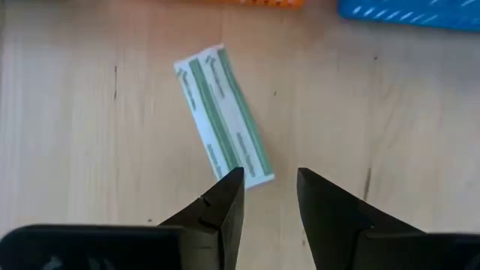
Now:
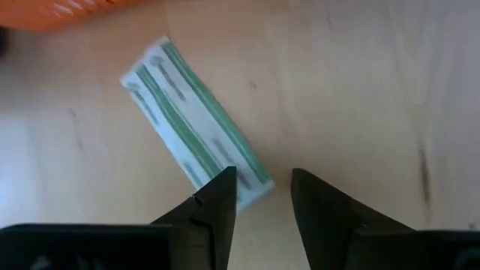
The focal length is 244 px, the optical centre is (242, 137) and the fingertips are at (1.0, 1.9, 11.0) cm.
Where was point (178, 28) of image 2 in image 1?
[231, 37]
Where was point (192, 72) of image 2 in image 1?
[235, 79]
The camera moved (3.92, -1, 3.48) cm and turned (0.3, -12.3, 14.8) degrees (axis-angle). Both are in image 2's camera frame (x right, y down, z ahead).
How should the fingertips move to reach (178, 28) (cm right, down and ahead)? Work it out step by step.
In image 1: (231, 37)
Lens distortion: small
With the camera's turn undone = (231, 37) rotated by (-0.3, 12.3, -14.8) degrees = (258, 38)
Disparity in x = 258 - 178 = 80 px
Pixels from centre = 258 - 242 = 16 px
Depth = (focal length * move right - pixels from centre * move ahead) / disparity = (244 * 3.92 - 16 * 3.48) / 80 = (956.48 - 55.68) / 80 = 900.8 / 80 = 11.3 cm
Right of the camera = (x - centre x) * depth / focal length = (178 - 242) * 11.3 / 244 = -3.0 cm
Down from the camera = (y - centre y) * depth / focal length = (28 - 137) * 11.3 / 244 = -5.0 cm
Offset = (right, down, depth) - fingertips = (-3.0, -5.0, 11.3) - (1.0, 1.9, 11.0) = (-4.0, -6.9, 0.3) cm
Is that point where the fingertips would close? no
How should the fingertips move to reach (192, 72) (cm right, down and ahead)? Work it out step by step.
In image 1: (235, 79)
Lens distortion: small
With the camera's turn undone = (235, 79) rotated by (-0.3, 12.3, -14.8) degrees = (273, 77)
Disparity in x = 273 - 192 = 81 px
Pixels from centre = 273 - 242 = 31 px
Depth = (focal length * move right - pixels from centre * move ahead) / disparity = (244 * 3.92 - 31 * 3.48) / 81 = (956.48 - 107.88) / 81 = 848.6 / 81 = 10.5 cm
Right of the camera = (x - centre x) * depth / focal length = (192 - 242) * 10.5 / 244 = -2.2 cm
Down from the camera = (y - centre y) * depth / focal length = (72 - 137) * 10.5 / 244 = -2.8 cm
Offset = (right, down, depth) - fingertips = (-2.2, -2.8, 10.5) - (1.0, 1.9, 11.0) = (-3.2, -4.7, -0.5) cm
Is that point where the fingertips would close? no
